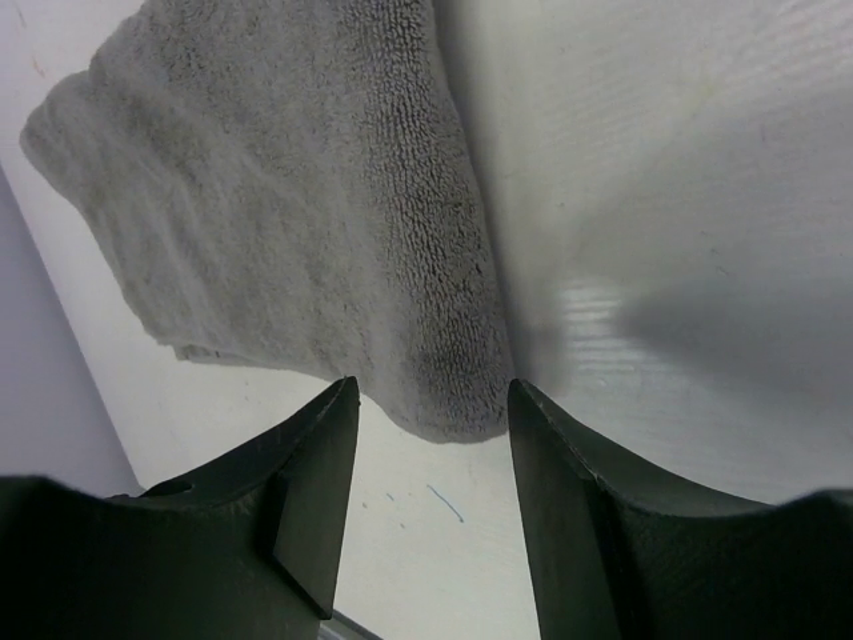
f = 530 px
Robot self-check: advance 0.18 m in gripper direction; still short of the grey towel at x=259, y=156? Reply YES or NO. NO
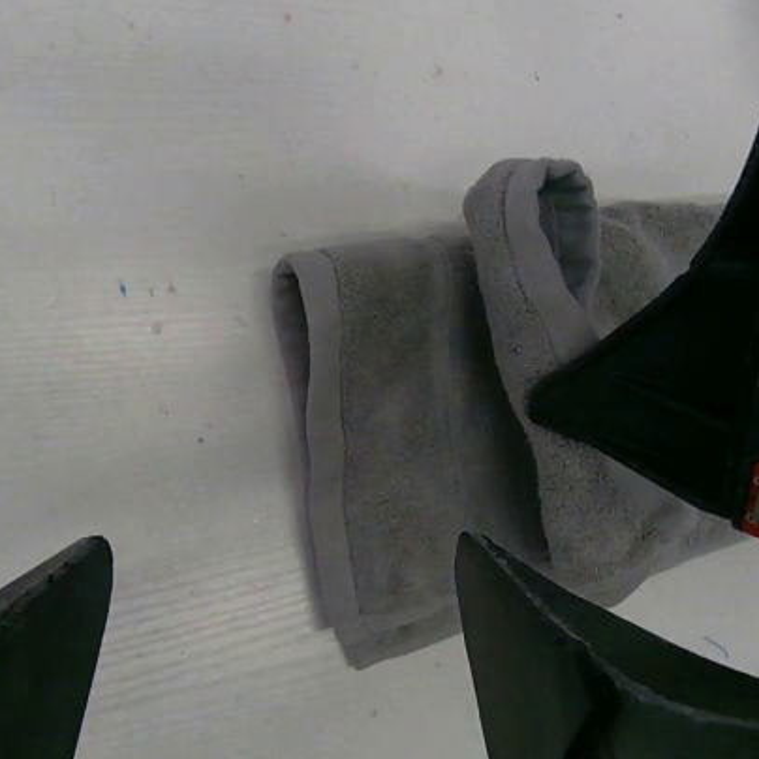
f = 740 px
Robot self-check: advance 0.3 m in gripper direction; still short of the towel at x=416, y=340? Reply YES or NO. NO
